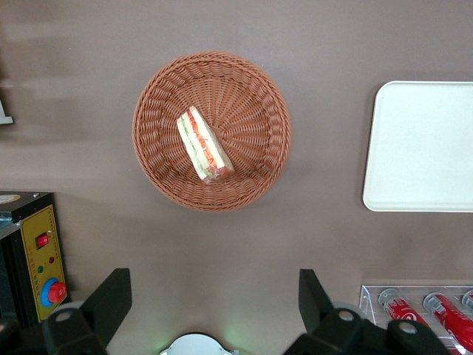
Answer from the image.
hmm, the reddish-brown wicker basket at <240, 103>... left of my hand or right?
right

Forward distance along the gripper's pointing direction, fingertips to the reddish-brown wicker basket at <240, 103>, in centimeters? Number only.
41.2

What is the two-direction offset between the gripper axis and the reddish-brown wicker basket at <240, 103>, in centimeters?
right 1.8, then up 13.5

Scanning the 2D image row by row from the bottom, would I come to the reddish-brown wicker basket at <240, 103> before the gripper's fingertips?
no

